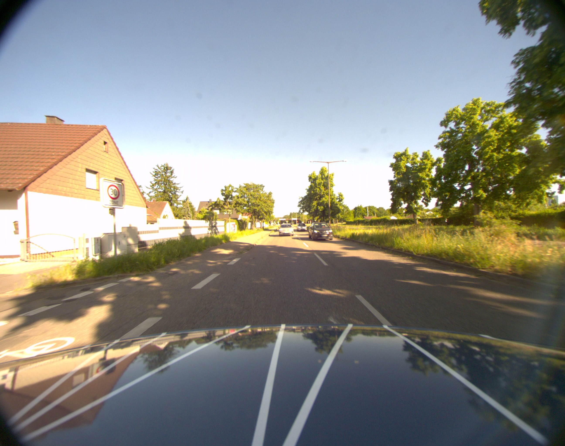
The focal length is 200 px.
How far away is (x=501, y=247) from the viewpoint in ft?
22.3

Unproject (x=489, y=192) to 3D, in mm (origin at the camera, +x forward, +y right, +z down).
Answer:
(21690, 22543, -3586)

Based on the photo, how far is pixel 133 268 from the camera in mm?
6787

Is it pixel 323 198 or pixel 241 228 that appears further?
pixel 241 228

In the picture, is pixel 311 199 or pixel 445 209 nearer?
pixel 445 209

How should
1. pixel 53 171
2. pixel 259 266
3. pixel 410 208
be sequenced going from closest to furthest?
pixel 259 266 → pixel 53 171 → pixel 410 208

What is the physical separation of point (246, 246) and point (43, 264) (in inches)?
372

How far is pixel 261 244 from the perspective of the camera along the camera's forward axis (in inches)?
647

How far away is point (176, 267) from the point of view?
831 centimetres

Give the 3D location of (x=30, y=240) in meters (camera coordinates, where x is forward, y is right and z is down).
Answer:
(8.53, -10.88, 0.64)

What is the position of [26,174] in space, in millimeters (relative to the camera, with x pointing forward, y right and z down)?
(8886, -11515, -2256)

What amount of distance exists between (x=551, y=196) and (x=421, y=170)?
14.0m

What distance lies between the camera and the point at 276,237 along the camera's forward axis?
24777 millimetres

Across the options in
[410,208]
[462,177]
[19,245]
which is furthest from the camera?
[410,208]

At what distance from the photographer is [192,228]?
1848 cm

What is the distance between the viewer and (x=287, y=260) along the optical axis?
9107 millimetres

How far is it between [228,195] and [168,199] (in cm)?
5474

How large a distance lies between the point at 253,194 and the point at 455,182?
29225mm

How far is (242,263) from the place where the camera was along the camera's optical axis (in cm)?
883

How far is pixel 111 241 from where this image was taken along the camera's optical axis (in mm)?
9551

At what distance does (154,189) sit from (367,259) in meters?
74.7

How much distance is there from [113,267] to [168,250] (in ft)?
7.36

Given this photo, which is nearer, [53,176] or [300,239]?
[53,176]
